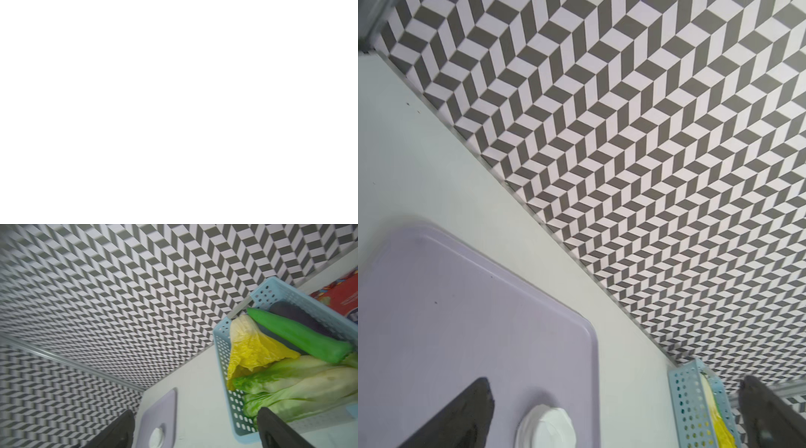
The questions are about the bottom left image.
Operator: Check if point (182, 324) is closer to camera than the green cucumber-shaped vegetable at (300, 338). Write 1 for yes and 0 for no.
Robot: 0
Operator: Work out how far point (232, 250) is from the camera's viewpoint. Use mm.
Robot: 299
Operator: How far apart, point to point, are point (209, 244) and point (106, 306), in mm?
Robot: 388
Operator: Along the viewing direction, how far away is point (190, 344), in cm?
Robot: 56.0
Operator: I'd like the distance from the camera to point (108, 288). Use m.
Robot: 0.394
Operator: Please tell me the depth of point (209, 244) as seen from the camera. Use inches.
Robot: 11.5
